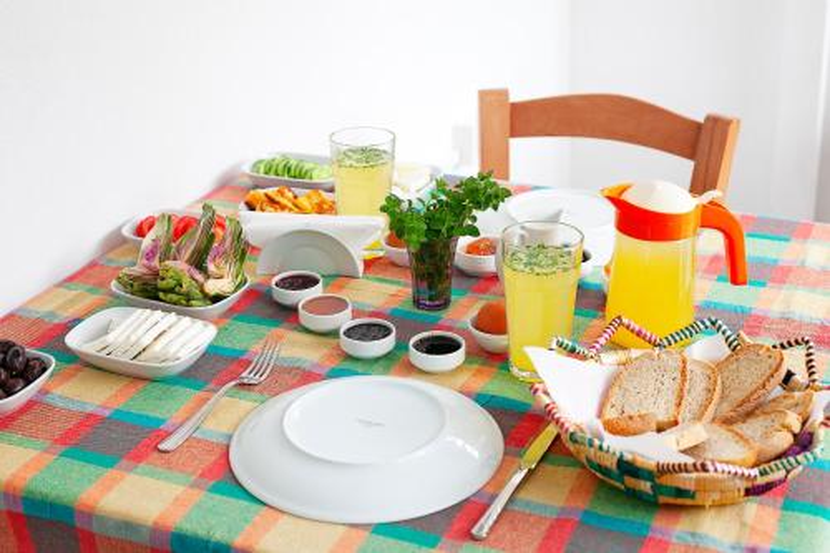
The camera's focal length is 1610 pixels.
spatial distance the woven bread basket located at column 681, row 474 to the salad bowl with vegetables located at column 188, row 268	0.7 m
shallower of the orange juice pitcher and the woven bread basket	The woven bread basket
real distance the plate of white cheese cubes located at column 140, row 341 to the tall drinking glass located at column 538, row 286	0.4 m
